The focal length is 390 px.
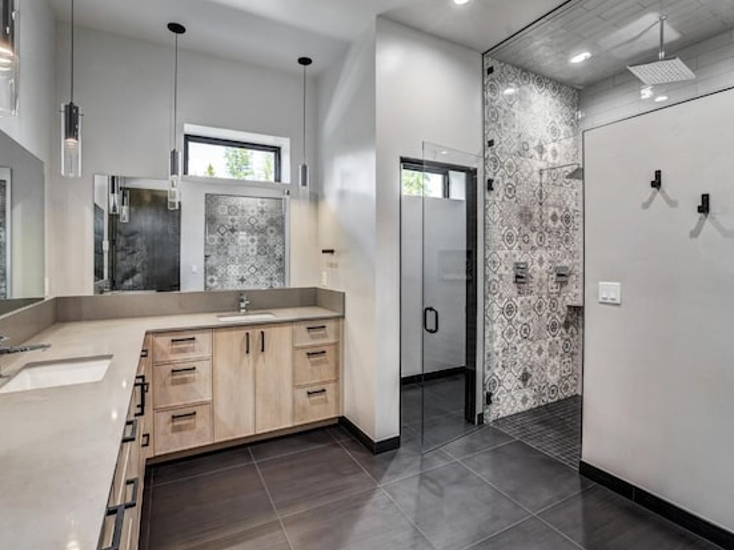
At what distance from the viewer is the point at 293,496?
2366 millimetres

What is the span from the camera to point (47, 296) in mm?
2737

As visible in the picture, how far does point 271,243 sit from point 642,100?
338 centimetres

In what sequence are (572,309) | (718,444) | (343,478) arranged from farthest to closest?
(572,309)
(343,478)
(718,444)

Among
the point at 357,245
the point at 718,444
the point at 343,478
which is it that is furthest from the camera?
the point at 357,245

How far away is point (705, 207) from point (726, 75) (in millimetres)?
1561

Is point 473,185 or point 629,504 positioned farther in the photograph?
point 473,185

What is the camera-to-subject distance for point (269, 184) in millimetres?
3568

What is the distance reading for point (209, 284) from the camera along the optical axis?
3.39 m

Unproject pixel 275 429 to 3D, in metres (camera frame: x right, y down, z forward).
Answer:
(-0.72, 1.21, 3.08)

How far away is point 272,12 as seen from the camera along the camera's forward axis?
2.75m

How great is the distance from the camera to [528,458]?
278 cm

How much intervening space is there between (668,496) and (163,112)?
14.1 ft

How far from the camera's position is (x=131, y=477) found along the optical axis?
151cm

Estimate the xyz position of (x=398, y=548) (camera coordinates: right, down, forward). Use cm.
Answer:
(16, 134, 193)

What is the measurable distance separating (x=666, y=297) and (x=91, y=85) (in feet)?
13.6

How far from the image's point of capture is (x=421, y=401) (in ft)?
10.3

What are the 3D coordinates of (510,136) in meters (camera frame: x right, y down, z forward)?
(1.27, -1.23, 3.45)

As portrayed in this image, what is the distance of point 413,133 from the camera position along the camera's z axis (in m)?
2.97

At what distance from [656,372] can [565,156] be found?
228cm

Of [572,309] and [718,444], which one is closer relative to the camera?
[718,444]

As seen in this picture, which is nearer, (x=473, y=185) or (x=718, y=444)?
(x=718, y=444)

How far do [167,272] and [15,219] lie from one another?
1209 millimetres
